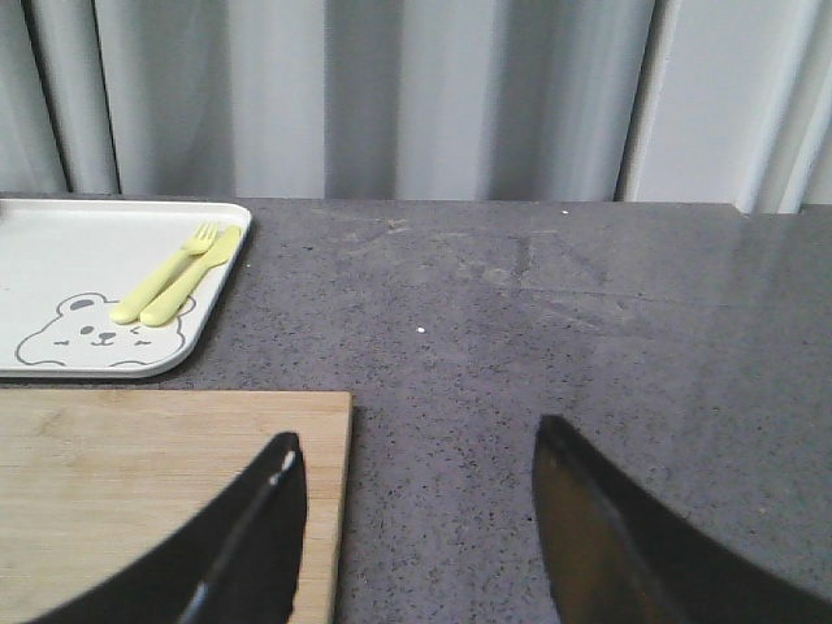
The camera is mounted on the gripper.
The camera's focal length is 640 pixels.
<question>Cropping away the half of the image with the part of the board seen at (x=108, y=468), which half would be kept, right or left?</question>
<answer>right</answer>
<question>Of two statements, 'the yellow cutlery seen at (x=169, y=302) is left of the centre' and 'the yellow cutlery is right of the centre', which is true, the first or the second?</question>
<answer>the first</answer>
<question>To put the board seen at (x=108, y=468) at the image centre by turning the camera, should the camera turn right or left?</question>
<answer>left</answer>
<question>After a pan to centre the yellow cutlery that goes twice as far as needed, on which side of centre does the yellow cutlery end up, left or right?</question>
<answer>right</answer>
